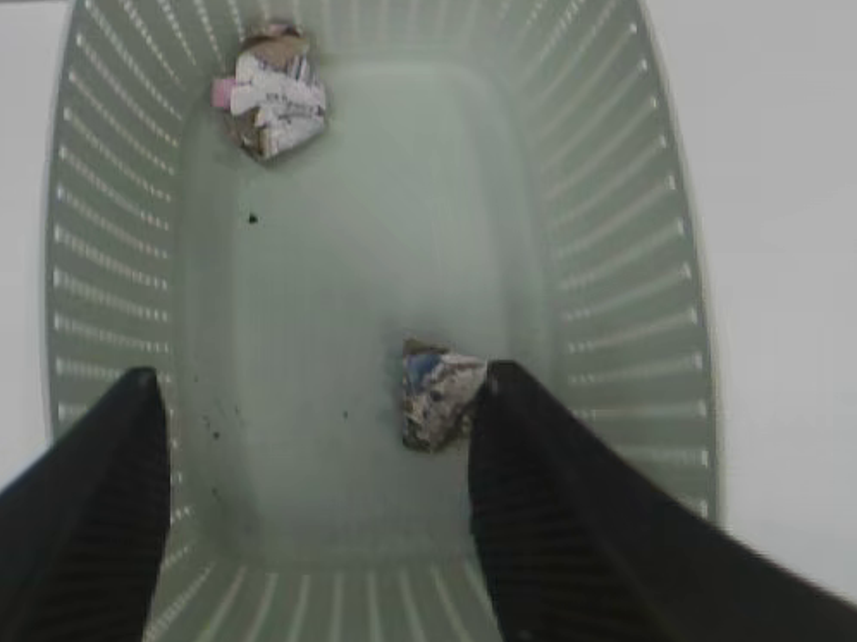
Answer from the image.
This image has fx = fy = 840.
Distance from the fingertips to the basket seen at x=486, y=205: 18.9 cm.
